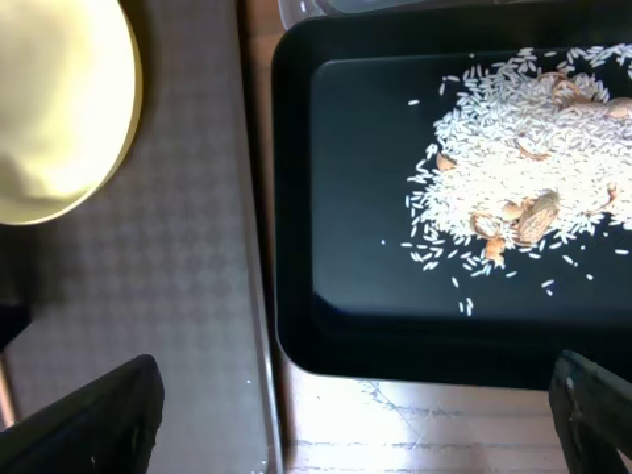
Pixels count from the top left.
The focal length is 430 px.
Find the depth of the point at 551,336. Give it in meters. I'd say 0.236 m.
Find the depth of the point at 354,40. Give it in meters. I'd say 0.231 m.
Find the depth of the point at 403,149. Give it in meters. I'd say 0.245 m.
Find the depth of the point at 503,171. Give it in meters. I'd say 0.230 m.
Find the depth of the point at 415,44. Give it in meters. I'd say 0.230 m.
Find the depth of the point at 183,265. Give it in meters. I'd say 0.288 m.
